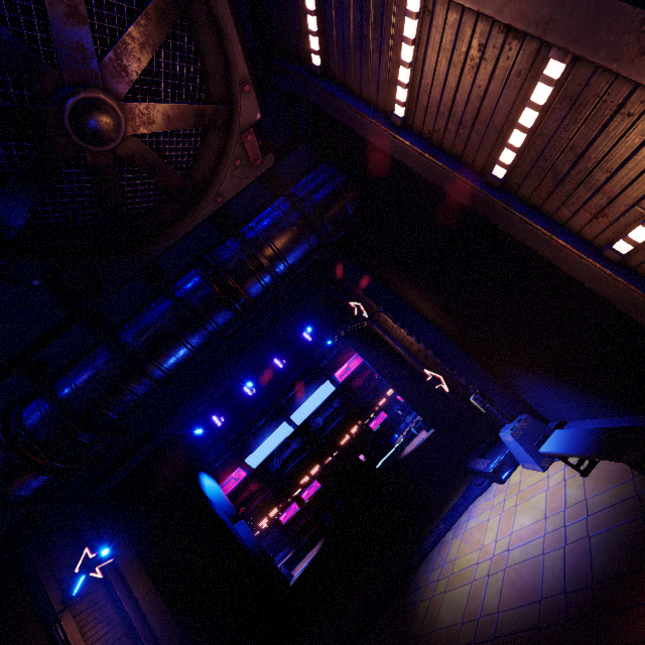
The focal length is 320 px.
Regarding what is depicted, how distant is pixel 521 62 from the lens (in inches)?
126

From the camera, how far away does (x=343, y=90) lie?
5.26 metres

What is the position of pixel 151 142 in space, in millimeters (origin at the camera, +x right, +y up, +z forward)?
(-2630, 2769, 4965)

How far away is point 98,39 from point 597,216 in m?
6.13

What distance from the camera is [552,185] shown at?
3.82 m

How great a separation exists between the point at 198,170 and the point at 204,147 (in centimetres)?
41

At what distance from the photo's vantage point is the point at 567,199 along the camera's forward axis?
3795mm

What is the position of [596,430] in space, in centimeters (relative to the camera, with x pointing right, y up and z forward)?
(488, -193, 575)

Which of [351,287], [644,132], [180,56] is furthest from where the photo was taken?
[351,287]

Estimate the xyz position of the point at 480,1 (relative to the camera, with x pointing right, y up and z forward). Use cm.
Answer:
(143, 291, 292)

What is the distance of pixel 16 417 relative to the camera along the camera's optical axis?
6465mm

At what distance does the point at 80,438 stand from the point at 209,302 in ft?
12.5

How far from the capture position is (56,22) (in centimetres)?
326

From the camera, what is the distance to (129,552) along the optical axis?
12.1 meters

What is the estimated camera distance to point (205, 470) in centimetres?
2428

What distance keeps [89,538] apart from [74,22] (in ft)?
47.3

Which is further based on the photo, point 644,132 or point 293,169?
point 293,169

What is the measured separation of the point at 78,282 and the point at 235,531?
67.5 feet

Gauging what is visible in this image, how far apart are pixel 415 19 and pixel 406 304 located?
7.88 meters

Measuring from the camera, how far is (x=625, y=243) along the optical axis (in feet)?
11.7

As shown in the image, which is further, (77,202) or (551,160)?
(77,202)

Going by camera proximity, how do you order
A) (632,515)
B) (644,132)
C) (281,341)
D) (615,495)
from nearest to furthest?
(644,132), (632,515), (615,495), (281,341)

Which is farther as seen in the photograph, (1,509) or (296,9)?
(1,509)
